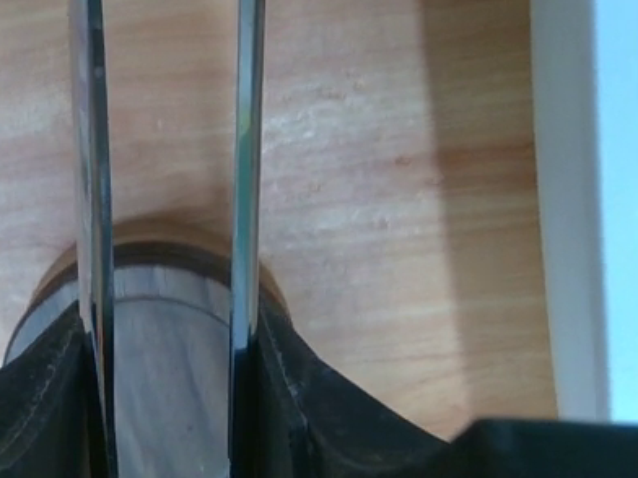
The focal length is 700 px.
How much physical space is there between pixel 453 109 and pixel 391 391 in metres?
0.095

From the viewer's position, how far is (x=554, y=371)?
0.835ft

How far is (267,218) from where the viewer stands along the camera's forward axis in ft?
0.731

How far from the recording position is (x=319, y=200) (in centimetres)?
22.4

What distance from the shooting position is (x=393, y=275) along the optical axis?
23.5 centimetres

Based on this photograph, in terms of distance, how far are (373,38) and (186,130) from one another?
0.061m

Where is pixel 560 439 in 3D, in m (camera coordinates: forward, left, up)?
(0.038, -0.012, -0.010)

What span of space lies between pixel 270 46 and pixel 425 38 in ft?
0.148

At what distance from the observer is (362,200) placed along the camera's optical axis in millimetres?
226

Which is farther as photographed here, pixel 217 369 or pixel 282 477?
pixel 217 369

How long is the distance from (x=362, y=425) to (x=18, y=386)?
0.046 m

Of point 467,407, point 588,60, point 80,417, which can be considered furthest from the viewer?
point 467,407

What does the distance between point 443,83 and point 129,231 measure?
4.16 inches

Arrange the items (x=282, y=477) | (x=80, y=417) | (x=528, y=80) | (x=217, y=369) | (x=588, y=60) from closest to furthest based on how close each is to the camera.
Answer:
(x=282, y=477), (x=80, y=417), (x=588, y=60), (x=217, y=369), (x=528, y=80)

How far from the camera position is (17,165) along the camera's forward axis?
0.205 m

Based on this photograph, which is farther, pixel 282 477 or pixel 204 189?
pixel 204 189

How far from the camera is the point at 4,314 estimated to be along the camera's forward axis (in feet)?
0.718

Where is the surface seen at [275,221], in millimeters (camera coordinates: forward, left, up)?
(224, 14, 5)

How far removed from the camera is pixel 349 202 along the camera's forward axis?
0.740ft

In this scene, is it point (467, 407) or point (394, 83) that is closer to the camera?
point (394, 83)

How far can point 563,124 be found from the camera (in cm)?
17.3

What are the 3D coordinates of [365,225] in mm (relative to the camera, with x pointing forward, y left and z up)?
(229, -13, 4)

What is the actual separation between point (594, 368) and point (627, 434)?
0.137 meters
